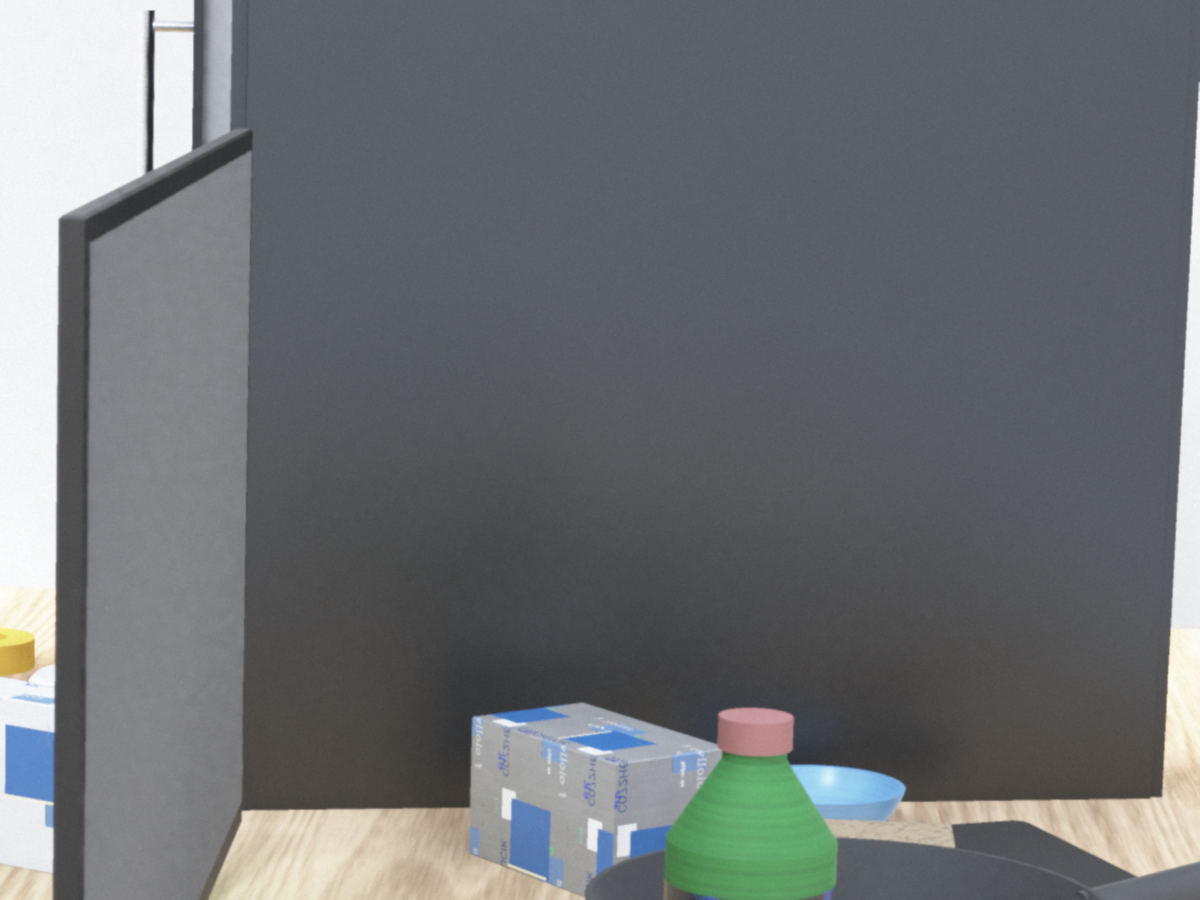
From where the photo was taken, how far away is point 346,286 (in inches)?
75.76

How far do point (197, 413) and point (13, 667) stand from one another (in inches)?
36.67

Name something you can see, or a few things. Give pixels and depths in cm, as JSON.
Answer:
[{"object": "box", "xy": [577, 789], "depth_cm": 179.7}]

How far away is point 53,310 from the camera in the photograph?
23.001 ft

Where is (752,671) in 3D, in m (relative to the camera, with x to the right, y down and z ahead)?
(0.084, 0.122, 1.994)

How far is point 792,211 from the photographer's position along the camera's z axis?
6.433 feet

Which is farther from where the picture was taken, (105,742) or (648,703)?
(648,703)

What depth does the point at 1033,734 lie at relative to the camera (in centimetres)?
202.8

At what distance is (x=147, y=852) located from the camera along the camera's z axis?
4.203 ft

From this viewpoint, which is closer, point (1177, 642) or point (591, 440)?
point (591, 440)

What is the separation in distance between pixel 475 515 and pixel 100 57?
197.91 inches

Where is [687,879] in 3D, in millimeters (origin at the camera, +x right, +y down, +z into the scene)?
(35, 170, 1436)

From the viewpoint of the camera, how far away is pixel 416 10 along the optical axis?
1.910m

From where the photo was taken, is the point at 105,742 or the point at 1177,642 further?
the point at 1177,642

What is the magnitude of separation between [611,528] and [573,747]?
0.647ft

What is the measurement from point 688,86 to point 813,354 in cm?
16.2

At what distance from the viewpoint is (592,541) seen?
196.8 cm

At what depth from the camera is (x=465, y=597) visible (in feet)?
6.430
